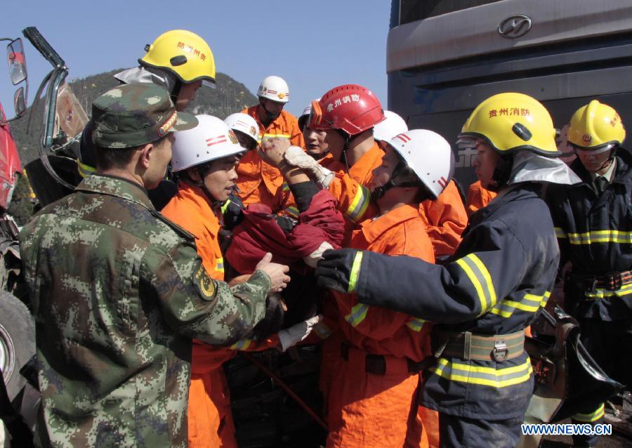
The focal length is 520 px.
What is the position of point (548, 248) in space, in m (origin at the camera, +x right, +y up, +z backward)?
(0.99, -0.11, -2.21)

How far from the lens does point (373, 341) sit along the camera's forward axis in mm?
2385

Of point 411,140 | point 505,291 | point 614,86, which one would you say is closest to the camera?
point 505,291

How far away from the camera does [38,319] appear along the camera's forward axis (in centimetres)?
186

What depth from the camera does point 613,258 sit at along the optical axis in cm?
360

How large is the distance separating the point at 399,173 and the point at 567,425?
2.54 m

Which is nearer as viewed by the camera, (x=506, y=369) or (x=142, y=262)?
(x=142, y=262)

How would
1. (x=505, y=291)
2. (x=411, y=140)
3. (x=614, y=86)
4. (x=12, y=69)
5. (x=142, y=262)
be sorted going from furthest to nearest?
(x=12, y=69), (x=614, y=86), (x=411, y=140), (x=505, y=291), (x=142, y=262)

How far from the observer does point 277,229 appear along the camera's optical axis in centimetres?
234

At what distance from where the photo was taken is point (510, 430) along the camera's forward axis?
235 centimetres

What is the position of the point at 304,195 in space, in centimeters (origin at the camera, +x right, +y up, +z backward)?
(-6, 14, -252)

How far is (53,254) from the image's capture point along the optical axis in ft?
5.77

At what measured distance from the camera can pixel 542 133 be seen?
7.66 ft

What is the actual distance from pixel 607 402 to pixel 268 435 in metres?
3.00

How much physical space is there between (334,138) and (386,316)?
1616 millimetres

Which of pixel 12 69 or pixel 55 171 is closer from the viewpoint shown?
pixel 55 171

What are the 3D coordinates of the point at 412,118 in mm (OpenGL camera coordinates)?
(867, 949, -4645)

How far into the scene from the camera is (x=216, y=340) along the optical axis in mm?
1893

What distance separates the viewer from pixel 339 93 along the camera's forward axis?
11.6ft

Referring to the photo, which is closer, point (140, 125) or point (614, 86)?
point (140, 125)

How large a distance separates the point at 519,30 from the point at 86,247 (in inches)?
141

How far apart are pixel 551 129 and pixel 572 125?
1522mm

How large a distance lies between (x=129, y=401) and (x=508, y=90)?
354cm
